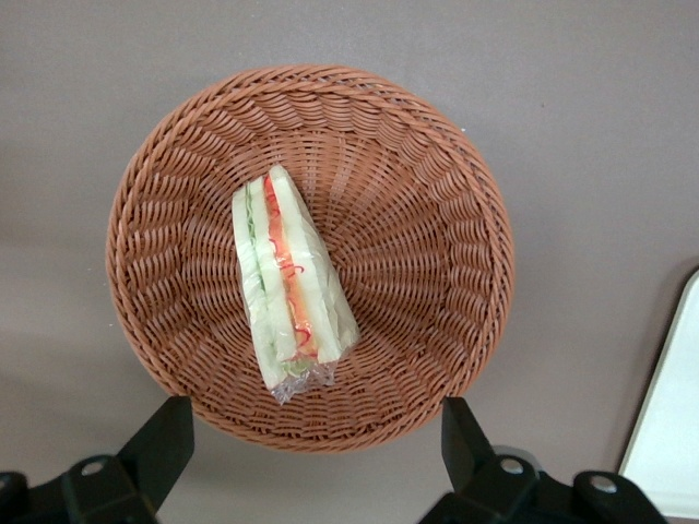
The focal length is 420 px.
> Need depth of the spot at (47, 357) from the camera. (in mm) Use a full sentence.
The camera is separated from the spot at (47, 357) by 384 millimeters.
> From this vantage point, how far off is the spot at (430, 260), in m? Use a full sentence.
The spot at (430, 260) lies at roughly 0.340 meters from the camera.
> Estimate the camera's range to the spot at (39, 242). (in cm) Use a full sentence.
The spot at (39, 242) appears at a camera distance of 35.3 centimeters.
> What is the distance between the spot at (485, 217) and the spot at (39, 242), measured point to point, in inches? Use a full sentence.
The segment joining the spot at (485, 217) and the spot at (39, 242) has a length of 14.1 inches.
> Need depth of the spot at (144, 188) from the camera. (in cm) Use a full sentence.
From the viewpoint of this photo, the spot at (144, 188) is 29.0 centimeters away.
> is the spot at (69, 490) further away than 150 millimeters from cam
No.
